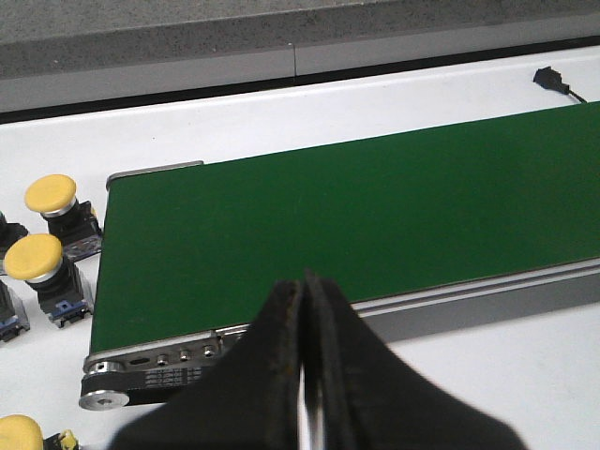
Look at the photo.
Can you tell how far the yellow button at (51,192) is from the camera (inches)?
=> The estimated depth of the yellow button at (51,192) from the camera is 14.2 inches.
width of the yellow button at (51,192) (inches)?
=> The yellow button at (51,192) has a width of 1.5 inches.
